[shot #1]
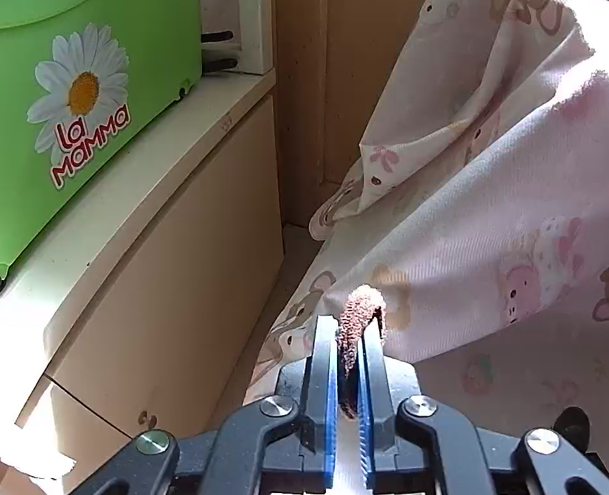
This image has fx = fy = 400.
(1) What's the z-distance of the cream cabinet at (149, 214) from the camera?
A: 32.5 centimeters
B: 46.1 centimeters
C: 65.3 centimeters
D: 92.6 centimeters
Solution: A
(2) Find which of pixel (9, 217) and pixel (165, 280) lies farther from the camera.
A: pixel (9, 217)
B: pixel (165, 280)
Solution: B
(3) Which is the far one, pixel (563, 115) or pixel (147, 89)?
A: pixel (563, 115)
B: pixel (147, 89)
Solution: B
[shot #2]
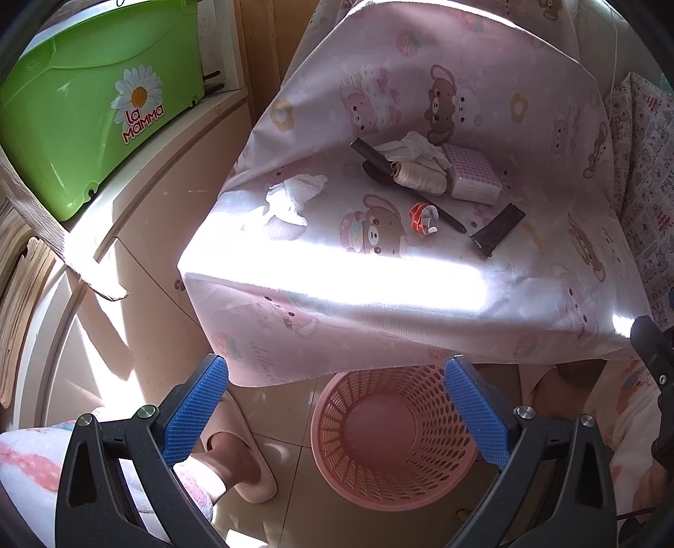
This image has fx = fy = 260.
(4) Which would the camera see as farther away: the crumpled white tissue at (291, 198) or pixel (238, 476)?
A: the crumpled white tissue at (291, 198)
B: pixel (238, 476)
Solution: B
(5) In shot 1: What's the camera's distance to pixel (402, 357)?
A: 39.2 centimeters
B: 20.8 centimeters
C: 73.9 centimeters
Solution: B
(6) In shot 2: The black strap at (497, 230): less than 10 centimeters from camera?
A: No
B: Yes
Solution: A
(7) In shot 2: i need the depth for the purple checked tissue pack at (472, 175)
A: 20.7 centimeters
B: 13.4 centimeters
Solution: A
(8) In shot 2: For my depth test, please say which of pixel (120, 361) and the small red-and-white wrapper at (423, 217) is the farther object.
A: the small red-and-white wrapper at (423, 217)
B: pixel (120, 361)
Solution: B
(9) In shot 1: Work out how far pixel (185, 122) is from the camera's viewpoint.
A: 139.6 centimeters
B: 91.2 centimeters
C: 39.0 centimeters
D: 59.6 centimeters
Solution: C
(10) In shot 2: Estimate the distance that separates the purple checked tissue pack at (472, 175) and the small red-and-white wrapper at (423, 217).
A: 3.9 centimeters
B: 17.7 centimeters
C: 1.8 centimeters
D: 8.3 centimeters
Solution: D
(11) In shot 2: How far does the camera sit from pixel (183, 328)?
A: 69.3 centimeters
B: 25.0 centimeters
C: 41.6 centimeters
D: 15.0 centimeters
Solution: C
